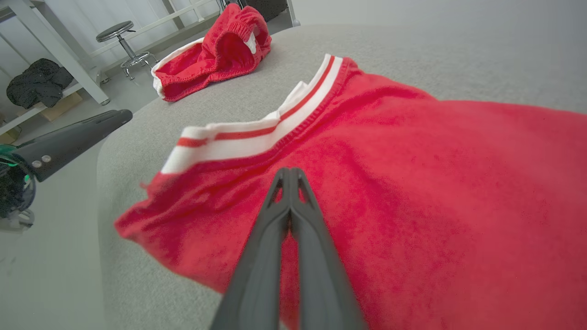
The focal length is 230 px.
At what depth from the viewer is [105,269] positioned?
0.162 m

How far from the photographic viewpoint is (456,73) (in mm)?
213

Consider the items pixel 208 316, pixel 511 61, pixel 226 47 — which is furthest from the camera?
pixel 226 47

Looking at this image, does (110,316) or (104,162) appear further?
(104,162)

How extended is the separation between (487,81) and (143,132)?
0.380 metres

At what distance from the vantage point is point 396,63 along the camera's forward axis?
0.260 metres

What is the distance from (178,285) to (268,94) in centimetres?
20.7

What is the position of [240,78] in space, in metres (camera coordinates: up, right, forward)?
(0.122, -0.075, 0.323)

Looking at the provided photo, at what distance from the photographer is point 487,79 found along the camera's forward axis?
19.5cm

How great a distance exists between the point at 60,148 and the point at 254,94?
0.609 feet

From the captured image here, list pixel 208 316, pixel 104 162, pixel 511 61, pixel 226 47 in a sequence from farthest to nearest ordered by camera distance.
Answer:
pixel 226 47
pixel 104 162
pixel 511 61
pixel 208 316

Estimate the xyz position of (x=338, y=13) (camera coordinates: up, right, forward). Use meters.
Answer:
(0.472, 0.146, 0.697)

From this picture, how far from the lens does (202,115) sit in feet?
0.873

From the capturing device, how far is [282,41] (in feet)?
1.341

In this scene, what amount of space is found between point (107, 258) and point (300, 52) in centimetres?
34.5

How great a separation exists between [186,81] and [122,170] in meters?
0.160

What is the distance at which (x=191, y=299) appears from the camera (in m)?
0.128

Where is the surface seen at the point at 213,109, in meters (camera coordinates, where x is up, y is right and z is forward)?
(0.064, -0.095, 0.269)

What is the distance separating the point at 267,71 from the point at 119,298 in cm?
29.0

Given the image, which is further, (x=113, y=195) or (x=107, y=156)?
(x=107, y=156)

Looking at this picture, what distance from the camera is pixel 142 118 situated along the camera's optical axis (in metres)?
0.319

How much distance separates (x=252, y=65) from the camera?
1.071ft
